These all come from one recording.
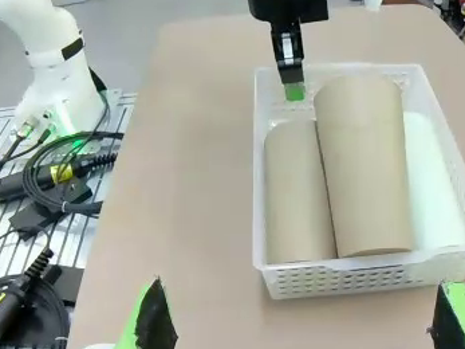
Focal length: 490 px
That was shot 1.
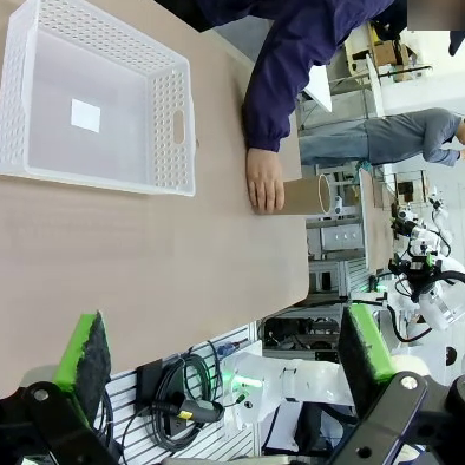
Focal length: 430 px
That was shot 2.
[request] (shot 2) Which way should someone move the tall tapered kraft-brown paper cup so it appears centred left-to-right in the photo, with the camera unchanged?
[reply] left
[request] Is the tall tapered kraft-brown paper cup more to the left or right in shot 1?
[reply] right
